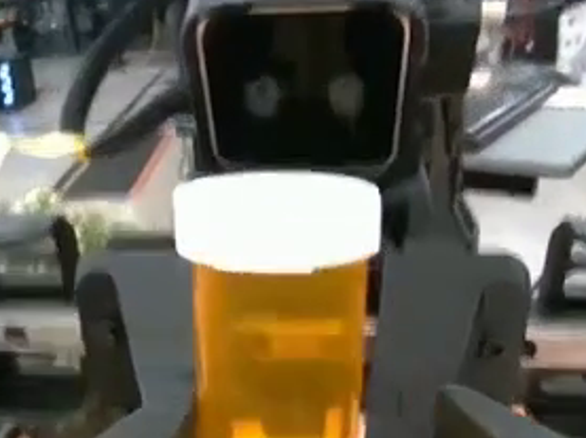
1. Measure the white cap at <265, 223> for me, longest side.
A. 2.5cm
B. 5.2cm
A. 2.5cm
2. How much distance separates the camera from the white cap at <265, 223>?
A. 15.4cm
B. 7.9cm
B. 7.9cm
